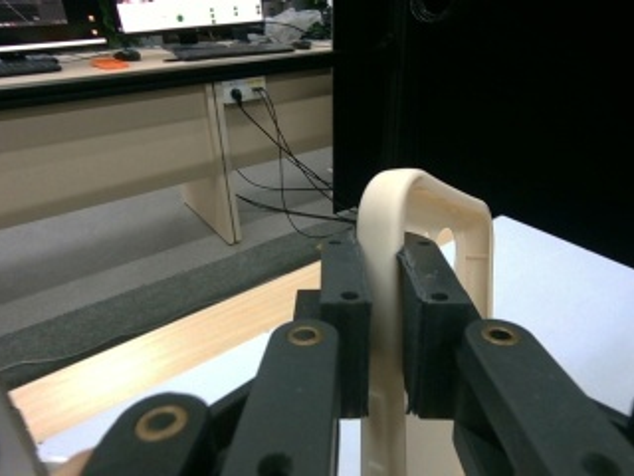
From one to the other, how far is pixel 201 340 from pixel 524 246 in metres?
0.410

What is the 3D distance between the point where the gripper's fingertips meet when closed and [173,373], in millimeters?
364

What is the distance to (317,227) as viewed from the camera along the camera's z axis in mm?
1988

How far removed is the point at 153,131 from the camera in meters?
1.516

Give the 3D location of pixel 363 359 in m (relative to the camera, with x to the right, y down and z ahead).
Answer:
(0.009, 0.023, 0.080)

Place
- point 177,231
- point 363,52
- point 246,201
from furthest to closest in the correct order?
point 246,201
point 177,231
point 363,52

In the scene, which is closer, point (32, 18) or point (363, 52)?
point (363, 52)

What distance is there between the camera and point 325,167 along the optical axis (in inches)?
82.64

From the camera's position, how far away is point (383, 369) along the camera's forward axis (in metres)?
0.095

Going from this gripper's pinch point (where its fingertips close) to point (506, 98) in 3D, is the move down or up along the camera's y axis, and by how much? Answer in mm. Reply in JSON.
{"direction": "up", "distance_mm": 373}

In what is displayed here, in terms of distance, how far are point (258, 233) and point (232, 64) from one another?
3.165ft

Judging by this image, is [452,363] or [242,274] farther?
[242,274]

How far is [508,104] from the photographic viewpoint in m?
1.097

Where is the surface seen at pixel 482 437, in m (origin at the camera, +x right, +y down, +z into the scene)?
(0.027, 0.032, 0.067)

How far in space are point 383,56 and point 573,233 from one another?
76.9 centimetres

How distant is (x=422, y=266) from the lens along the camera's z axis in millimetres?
90

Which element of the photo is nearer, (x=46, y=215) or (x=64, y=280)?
(x=46, y=215)

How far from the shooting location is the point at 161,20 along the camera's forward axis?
1.690 m

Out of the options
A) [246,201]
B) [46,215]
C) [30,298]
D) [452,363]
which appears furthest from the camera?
[246,201]

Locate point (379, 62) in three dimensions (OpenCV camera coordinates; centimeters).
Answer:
(20.1, -56.1, 136.4)

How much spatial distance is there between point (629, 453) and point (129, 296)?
5.691ft

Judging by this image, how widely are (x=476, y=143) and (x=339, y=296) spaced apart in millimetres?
1265

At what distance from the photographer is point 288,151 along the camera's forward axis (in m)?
1.761

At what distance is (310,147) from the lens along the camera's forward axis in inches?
73.20

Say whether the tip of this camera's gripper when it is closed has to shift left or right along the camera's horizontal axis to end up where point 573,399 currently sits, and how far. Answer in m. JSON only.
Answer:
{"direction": "right", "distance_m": 0.017}

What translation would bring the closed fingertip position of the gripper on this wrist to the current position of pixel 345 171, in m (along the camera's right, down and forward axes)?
(0.093, -0.253, 1.480)

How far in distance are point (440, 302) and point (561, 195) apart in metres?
1.143
